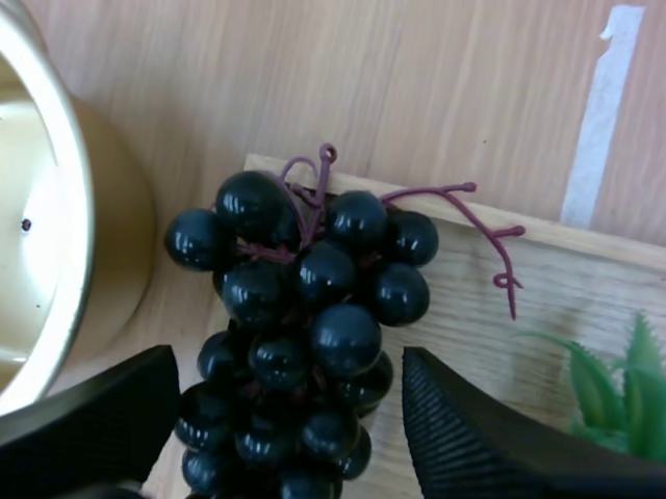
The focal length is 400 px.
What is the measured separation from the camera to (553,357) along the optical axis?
0.510 feet

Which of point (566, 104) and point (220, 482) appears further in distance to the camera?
point (566, 104)

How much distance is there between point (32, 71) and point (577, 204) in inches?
7.50

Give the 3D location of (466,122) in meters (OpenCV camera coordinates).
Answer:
(0.054, -0.055, 0.166)

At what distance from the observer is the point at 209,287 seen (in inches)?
7.17

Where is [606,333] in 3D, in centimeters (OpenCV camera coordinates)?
(10.4, 3.1, 15.3)

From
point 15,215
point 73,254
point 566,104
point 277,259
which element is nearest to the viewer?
point 73,254

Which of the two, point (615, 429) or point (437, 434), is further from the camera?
point (615, 429)

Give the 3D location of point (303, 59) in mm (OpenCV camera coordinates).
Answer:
(-14, -85, 175)

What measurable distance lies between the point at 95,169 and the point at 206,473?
0.110m

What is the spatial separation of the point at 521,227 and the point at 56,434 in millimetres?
140

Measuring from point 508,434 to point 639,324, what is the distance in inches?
3.80

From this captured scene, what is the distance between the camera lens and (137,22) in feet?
0.604

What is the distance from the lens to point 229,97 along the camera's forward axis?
0.588 feet

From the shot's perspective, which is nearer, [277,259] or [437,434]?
[437,434]

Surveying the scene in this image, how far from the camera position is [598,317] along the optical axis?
0.153 m

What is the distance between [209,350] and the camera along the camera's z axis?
13.7cm

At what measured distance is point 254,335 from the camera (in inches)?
5.47

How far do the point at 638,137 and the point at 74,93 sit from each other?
0.247 m

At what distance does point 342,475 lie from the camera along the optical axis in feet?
0.467

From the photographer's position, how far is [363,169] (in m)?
0.172

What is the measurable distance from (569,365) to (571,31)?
131 millimetres

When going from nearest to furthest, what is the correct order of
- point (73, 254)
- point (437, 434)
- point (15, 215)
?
1. point (437, 434)
2. point (73, 254)
3. point (15, 215)
